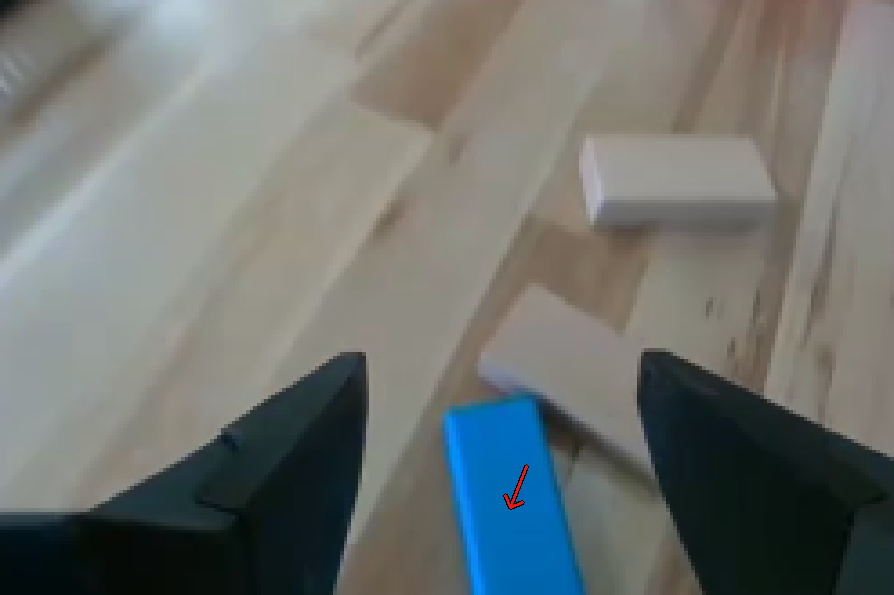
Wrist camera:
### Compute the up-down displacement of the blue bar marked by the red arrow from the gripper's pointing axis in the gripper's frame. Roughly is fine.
Down: 52 millimetres.

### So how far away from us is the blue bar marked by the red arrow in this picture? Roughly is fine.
Roughly 155 millimetres.

